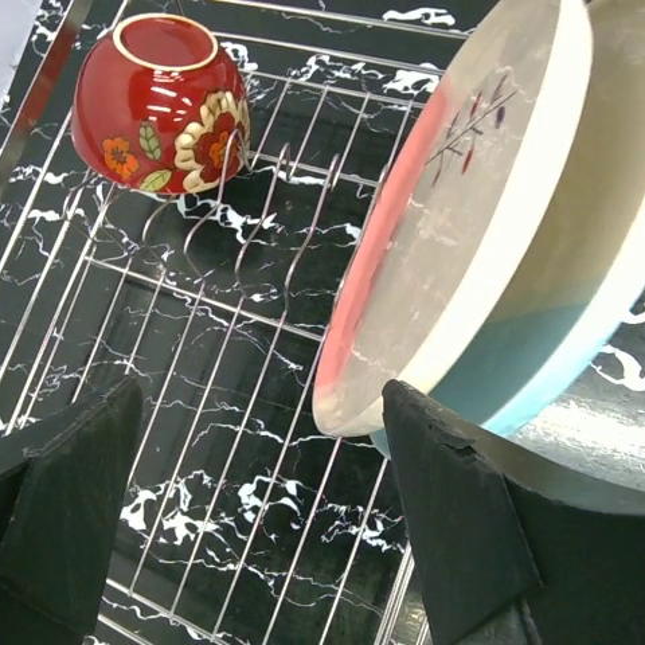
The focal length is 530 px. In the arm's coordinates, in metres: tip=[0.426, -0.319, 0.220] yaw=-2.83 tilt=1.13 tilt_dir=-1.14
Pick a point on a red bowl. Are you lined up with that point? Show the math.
Red bowl: pixel (159, 108)
Where the gripper would land if lowered vertically: (319, 421)
Gap right in the picture ≈ -0.082 m
Gap up in the picture ≈ 0.168 m
Picture right, in the arm's axes = (cos(yaw), sin(yaw)) = (cos(-2.83), sin(-2.83)) = (-0.952, -0.307)
Picture up, in the arm's axes = (-sin(yaw), cos(yaw)) = (0.307, -0.952)
Move = gap right × picture right + gap up × picture up = -0.082 × (-0.952, -0.307) + 0.168 × (0.307, -0.952) = (0.130, -0.135) m
New position = tip + move = (0.426, -0.319) + (0.130, -0.135) = (0.556, -0.454) m
Length of the move = √(0.130² + (-0.135)²) = 0.187 m
Lined up (within 0.02 m)? 0.187 ≥ 0.02, so no
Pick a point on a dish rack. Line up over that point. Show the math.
Dish rack: pixel (202, 296)
Where the gripper would land if lowered vertically: (319, 421)
Gap right in the picture ≈ -0.099 m
Gap up in the picture ≈ 0.097 m
Picture right, in the arm's axes = (cos(yaw), sin(yaw)) = (cos(-2.83), sin(-2.83)) = (-0.952, -0.307)
Picture up, in the arm's axes = (-sin(yaw), cos(yaw)) = (0.307, -0.952)
Move = gap right × picture right + gap up × picture up = -0.099 × (-0.952, -0.307) + 0.097 × (0.307, -0.952) = (0.124, -0.062) m
New position = tip + move = (0.426, -0.319) + (0.124, -0.062) = (0.550, -0.381) m
Length of the move = √(0.124² + (-0.062)²) = 0.139 m
Lined up before the move (within 0.02 m)? 0.139 ≥ 0.02, so no
